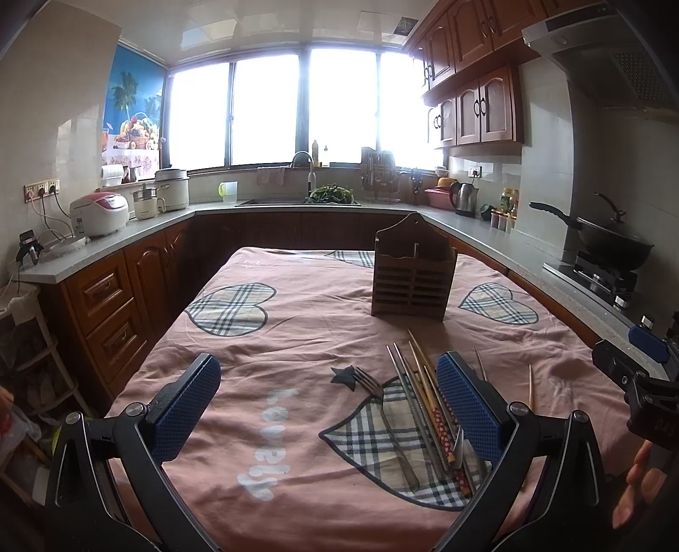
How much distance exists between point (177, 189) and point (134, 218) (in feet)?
1.208

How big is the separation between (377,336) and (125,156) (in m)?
2.215

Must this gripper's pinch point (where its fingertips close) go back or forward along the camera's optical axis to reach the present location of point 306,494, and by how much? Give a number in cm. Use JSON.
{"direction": "forward", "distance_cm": 3.8}

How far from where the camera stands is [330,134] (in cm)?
204.6

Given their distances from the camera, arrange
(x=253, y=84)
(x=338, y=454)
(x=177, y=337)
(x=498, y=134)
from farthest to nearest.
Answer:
1. (x=253, y=84)
2. (x=498, y=134)
3. (x=177, y=337)
4. (x=338, y=454)

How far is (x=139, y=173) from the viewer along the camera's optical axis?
1669mm

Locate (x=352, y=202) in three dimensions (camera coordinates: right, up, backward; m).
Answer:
(0.177, 0.514, -1.720)

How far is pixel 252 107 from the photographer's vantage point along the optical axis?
6.352 feet

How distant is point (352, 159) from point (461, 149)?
0.953 metres

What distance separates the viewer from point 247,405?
0.892ft

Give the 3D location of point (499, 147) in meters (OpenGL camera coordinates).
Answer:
(0.962, 0.733, -1.091)

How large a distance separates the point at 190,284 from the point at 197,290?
10.4 cm

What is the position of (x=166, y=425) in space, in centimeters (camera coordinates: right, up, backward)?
(-5.0, -4.6, -6.1)

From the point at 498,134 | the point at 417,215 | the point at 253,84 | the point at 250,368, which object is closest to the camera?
the point at 250,368

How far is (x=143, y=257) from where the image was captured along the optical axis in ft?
3.391

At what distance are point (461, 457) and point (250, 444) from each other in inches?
8.57

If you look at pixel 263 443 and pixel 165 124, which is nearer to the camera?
pixel 263 443

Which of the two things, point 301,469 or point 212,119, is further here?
point 212,119

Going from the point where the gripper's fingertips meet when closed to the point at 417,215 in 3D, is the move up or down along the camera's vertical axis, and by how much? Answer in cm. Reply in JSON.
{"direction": "up", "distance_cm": 15.3}

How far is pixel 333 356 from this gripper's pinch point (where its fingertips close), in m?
0.240

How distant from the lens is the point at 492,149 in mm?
1207

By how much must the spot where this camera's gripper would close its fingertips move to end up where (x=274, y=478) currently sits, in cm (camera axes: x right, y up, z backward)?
(-4.6, -14.5, -5.1)

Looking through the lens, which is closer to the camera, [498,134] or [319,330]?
[319,330]

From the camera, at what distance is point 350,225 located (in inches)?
61.98

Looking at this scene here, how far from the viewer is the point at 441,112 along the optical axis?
1.521m

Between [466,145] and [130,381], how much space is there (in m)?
1.908

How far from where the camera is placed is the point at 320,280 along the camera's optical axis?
61.7cm
